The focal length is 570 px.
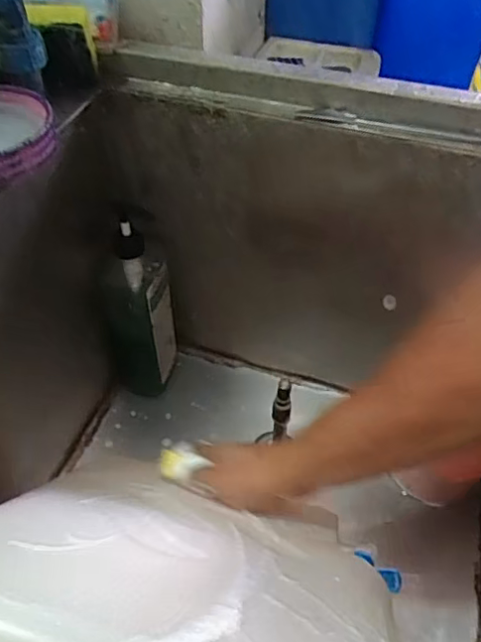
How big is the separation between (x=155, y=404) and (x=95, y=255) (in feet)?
0.773

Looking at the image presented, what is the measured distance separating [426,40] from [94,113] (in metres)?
0.546

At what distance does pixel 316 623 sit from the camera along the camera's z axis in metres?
0.327

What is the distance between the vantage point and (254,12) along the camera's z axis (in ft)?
2.586

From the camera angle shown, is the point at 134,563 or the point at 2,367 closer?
the point at 134,563

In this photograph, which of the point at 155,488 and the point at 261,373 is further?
the point at 261,373

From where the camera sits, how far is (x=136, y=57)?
597mm

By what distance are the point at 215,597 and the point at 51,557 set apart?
0.101m

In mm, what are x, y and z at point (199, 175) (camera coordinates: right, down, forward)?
(-46, -165, 651)

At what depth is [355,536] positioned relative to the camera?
0.692 m

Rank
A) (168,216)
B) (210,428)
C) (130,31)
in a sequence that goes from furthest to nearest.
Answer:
(210,428)
(168,216)
(130,31)

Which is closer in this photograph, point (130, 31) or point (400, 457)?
point (400, 457)

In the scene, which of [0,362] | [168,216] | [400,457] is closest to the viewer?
[400,457]

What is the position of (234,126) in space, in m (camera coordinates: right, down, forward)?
(-0.006, -0.196, 0.582)

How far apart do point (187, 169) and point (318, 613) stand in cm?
47.9

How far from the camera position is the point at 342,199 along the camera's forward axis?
0.623 metres

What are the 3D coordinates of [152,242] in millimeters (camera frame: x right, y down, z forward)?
(-115, -101, 739)

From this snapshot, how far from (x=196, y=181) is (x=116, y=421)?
346 mm

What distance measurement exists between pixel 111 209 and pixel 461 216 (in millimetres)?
373

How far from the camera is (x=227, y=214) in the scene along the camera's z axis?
0.686 meters

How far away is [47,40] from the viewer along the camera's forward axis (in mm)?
548

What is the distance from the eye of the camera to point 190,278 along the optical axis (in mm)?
768

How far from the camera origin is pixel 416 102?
1.749ft
